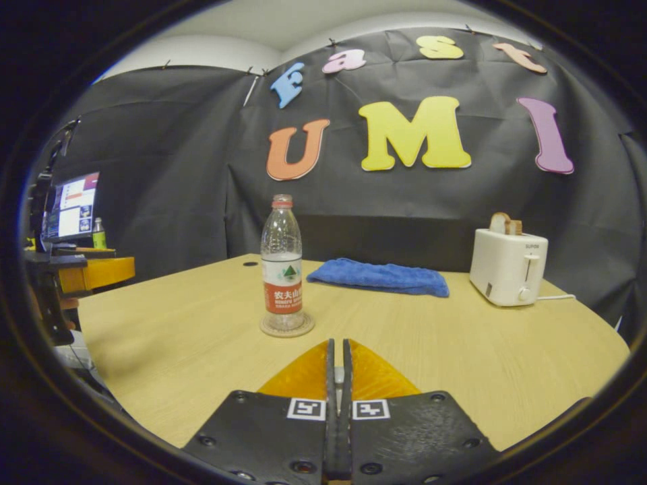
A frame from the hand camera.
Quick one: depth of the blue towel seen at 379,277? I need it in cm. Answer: 52.0 cm
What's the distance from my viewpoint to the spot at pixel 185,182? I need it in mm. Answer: 826 mm
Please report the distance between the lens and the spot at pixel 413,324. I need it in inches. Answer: 12.4 in
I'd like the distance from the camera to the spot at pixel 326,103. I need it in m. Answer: 0.742 m
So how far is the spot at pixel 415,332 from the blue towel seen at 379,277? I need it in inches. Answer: 9.4 in
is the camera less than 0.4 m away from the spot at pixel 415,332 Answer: yes
